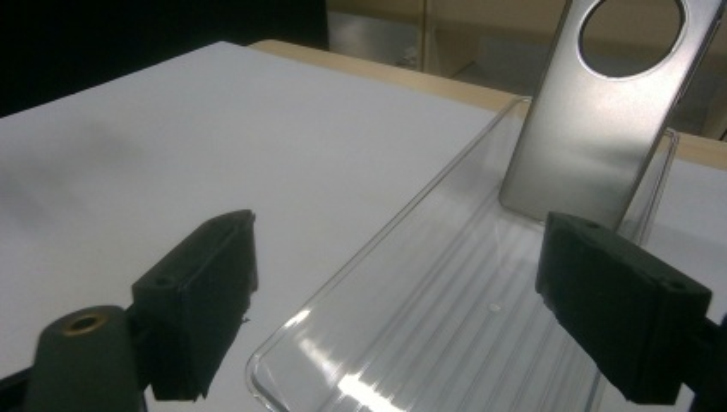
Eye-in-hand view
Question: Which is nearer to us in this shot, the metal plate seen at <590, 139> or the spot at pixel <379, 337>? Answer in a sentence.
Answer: The closer one is the spot at pixel <379, 337>.

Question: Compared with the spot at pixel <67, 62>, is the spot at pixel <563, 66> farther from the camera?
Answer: no

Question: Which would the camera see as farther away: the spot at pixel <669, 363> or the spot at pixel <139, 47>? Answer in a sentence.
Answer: The spot at pixel <139, 47> is deeper.

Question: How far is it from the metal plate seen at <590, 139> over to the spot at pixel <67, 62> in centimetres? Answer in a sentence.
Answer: I get 129.6 cm.

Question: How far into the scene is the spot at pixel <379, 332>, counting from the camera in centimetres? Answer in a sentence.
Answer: The camera is 21.2 cm from the spot at pixel <379, 332>.

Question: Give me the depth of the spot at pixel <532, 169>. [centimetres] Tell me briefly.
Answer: Somewhere near 26.3 cm.

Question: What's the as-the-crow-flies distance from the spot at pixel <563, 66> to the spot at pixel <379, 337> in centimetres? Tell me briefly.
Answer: 21.0 cm or so.

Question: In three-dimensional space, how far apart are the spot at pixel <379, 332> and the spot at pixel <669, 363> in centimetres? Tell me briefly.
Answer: Around 15.9 cm, point to point.

